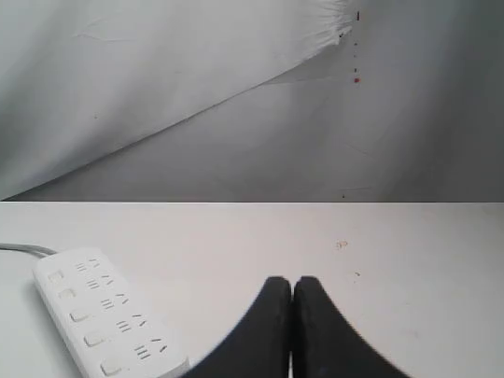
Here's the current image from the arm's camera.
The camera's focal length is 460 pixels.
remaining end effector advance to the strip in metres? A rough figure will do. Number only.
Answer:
0.25
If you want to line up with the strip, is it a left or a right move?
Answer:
left
